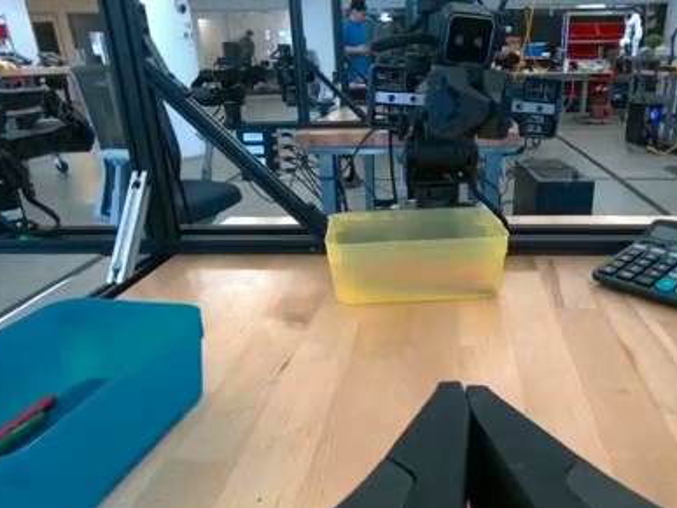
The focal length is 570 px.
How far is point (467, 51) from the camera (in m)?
0.542
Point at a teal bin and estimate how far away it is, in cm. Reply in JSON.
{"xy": [104, 352], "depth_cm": 44.2}
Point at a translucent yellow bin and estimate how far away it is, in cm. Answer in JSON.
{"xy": [408, 254], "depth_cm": 57.6}
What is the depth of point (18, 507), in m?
0.282
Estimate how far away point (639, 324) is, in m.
0.551
